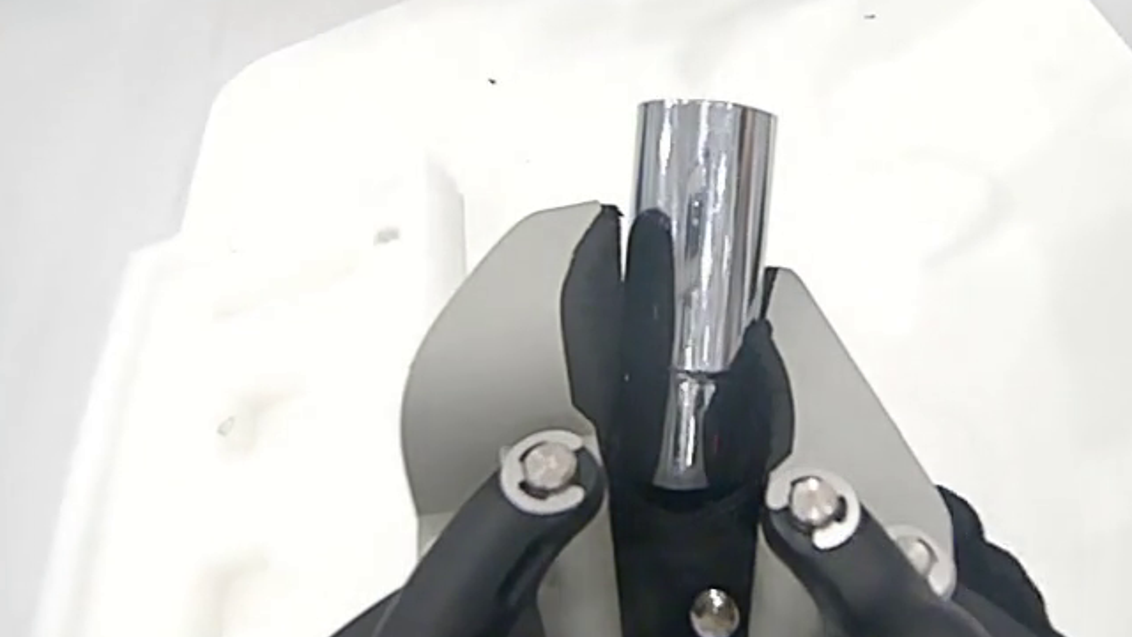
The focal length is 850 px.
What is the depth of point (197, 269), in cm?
49.2
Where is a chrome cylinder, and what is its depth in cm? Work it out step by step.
Pixel: (706, 158)
Opposite edges: (680, 489), (708, 101)
Size in pixels = √((708 − 680)² + (489 − 101)²) = 389 px
True size ≈ 5.1 cm
Depth = focal length × true size / size in pixels = 850 × 5.1 / 389 = 11.1 cm
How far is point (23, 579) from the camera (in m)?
1.205
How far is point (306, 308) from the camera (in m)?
0.455
